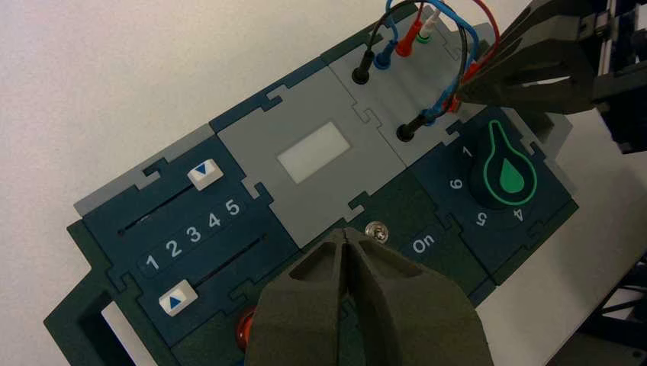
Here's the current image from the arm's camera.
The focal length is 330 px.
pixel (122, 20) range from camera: 33 cm
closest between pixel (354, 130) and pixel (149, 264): Pixel (149, 264)
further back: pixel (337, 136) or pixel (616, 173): Pixel (616, 173)
